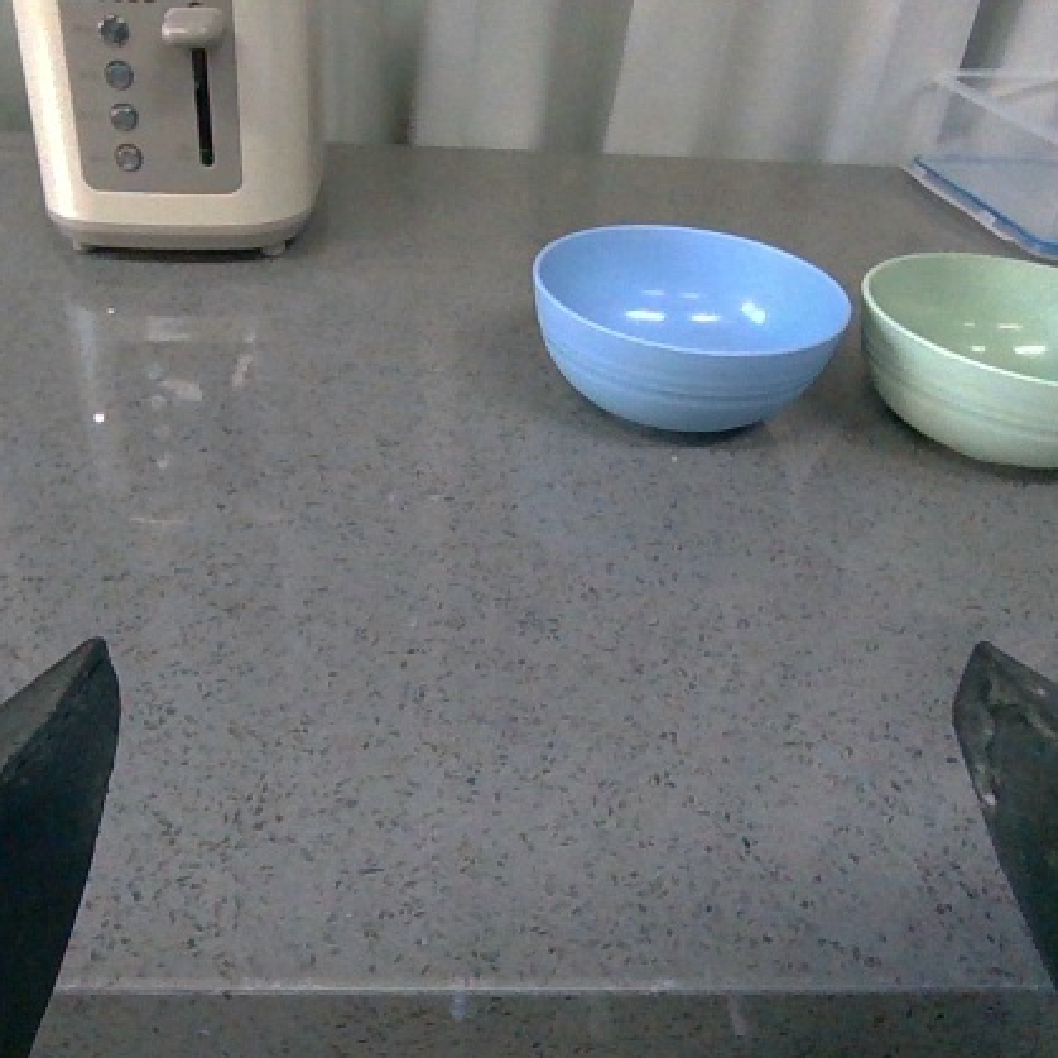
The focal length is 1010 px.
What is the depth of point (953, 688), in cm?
31.1
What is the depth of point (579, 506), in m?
0.38
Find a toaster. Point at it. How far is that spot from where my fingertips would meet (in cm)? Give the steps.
Where the fingertips would meet: pixel (522, 679), depth: about 10.2 cm
Toaster: pixel (162, 64), depth: about 49.4 cm
Ahead = object depth - fingertip depth = 49.4 - 10.2 = 39.2 cm
Right of the fingertips: about -14.2 cm
Down from the fingertips: about -22.0 cm
Distance = sqrt(ahead^2 + right^2 + down^2) = sqrt(39.2^2 + (-14.2)^2 + (-22.0)^2) = 47.1 cm
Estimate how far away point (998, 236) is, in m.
0.67
